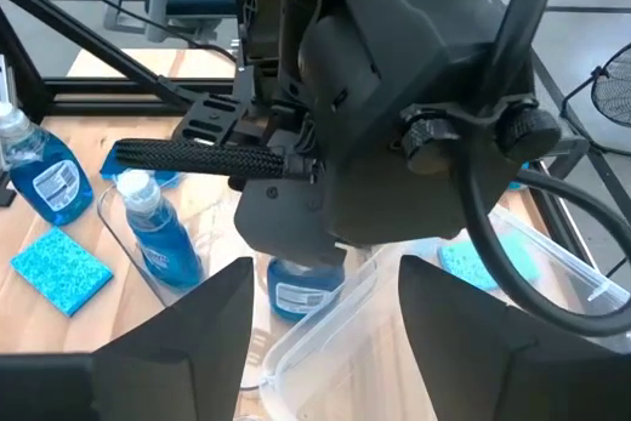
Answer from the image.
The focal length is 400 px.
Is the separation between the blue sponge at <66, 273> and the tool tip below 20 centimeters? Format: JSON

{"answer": false}

